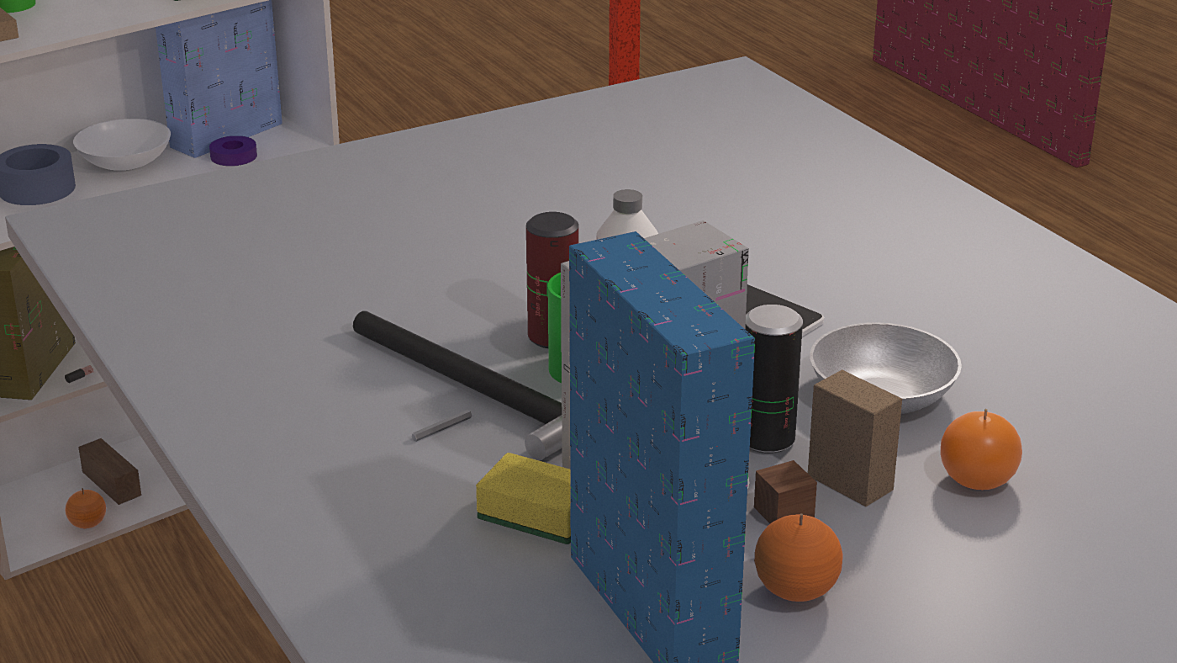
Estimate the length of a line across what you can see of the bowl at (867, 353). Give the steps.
Physical size ≈ 13.7 cm
Edges: (822, 335), (950, 387)
Size in the image = √((950 - 822)² + (387 - 335)²) = 138 px
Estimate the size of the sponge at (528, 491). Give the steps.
Physical size ≈ 6.7 cm
Edges: (518, 530), (537, 460)
Size in the image = √((537 - 518)² + (530 - 460)²) = 73 px
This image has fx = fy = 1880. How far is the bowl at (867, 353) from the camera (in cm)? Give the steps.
Depth = focal length · physical size / size in the image = 1880 · 13.7 / 138 = 186.6 cm
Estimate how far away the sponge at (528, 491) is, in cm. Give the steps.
Depth = focal length · physical size / size in the image = 1880 · 6.7 / 73 = 172.5 cm
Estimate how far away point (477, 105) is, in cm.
439.8
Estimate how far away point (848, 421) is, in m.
1.659
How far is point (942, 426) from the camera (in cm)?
179.8
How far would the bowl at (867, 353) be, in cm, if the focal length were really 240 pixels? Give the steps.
Depth = focal length · physical size / size in the image = 240 · 13.7 / 138 = 23.8 cm
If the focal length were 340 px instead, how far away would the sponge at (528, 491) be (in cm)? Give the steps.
Depth = focal length · physical size / size in the image = 340 · 6.7 / 73 = 31.2 cm
